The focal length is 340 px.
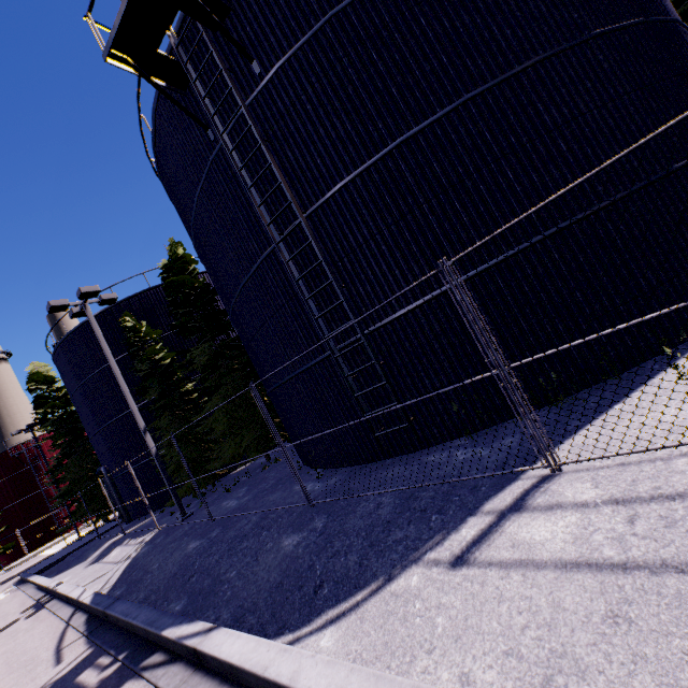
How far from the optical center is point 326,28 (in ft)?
23.9

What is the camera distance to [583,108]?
262 inches

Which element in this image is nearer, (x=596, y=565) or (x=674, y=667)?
(x=674, y=667)

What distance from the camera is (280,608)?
5.15 meters

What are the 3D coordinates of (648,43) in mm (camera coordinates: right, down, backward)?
(6323, -6233, -7137)

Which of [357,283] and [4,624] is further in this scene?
[4,624]

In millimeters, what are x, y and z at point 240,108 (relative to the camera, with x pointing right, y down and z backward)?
(-2402, -5463, -7965)

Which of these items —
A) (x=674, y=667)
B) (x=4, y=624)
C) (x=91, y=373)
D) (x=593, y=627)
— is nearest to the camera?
(x=674, y=667)

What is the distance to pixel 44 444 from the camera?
139ft

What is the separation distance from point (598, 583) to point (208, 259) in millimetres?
12334

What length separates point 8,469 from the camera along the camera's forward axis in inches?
1607

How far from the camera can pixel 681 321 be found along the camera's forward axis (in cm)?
635

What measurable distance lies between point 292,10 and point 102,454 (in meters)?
25.2

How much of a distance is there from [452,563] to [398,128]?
7614mm

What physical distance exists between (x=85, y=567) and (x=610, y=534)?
71.5ft

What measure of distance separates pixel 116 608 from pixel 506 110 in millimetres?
12874

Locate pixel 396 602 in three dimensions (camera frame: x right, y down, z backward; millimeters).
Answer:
(613, 3039, -4043)

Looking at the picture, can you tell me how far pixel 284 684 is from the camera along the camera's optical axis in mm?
3156

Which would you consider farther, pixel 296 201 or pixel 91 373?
pixel 91 373

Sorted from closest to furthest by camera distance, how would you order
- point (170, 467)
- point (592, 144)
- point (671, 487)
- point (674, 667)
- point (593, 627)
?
point (674, 667), point (593, 627), point (671, 487), point (592, 144), point (170, 467)

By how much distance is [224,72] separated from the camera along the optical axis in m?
7.91

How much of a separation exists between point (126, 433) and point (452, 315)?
2143cm

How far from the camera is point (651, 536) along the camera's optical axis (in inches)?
121
